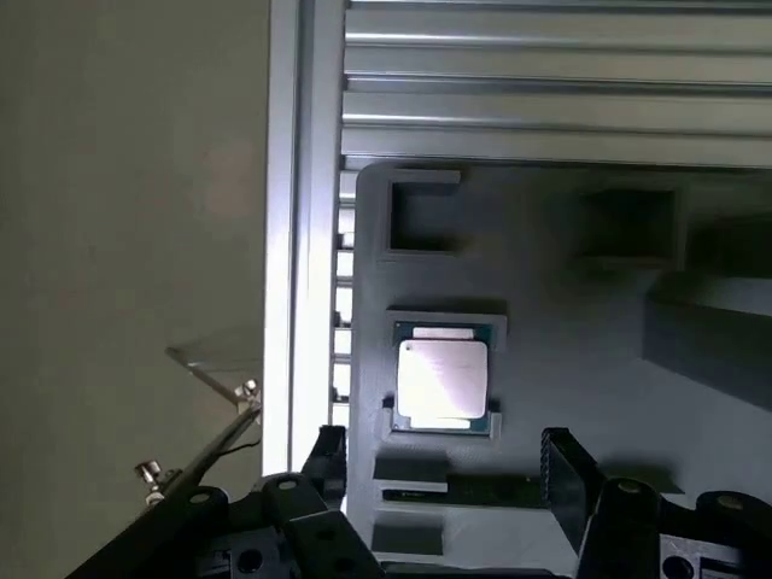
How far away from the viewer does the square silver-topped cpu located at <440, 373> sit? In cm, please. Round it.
It's about 22 cm away.
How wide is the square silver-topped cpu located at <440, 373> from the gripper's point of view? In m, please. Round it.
Maybe 0.04 m.
